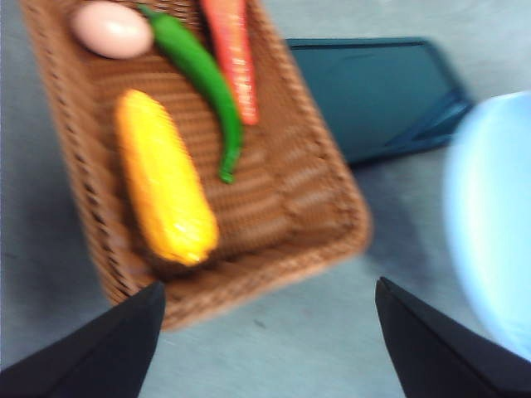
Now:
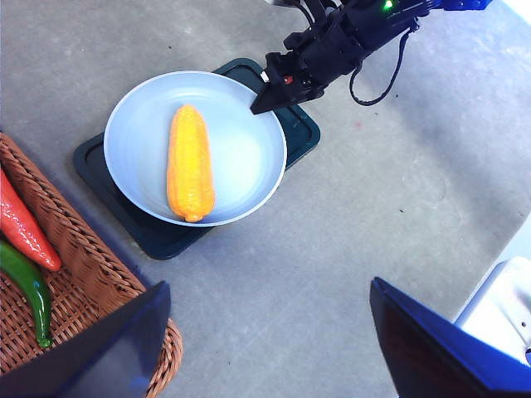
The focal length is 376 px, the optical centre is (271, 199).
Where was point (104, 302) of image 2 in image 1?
[292, 168]
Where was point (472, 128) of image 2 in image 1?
out of view
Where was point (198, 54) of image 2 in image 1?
[397, 19]
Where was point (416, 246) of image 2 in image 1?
out of view
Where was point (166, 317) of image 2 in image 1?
on the gripper
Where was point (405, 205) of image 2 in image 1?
out of view
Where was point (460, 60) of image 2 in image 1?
out of view
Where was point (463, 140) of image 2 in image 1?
out of view
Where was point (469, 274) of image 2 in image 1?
out of view
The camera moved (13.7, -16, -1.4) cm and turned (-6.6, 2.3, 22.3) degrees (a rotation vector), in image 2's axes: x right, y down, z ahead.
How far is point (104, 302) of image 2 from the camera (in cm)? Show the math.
In image 1: (292, 168)
Lens distortion: small
Without the rotation = (292, 168) rotated by (6.6, -2.3, -22.3) degrees = (256, 122)
Disparity in y = 122 - 302 = -180 px
Pixels from centre = 122 - 199 = -77 px
Depth = (focal length × move down - pixels from centre × move ahead) / disparity = (376 × (-16) - (-77) × (-1.4)) / (-180) = (-6016 - 107.8) / (-180) = -6123.8 / (-180) = 34.0 cm
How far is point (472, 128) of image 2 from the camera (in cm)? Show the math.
In image 1: out of view, so can't triangulate
Depth ≈ 58.0 cm
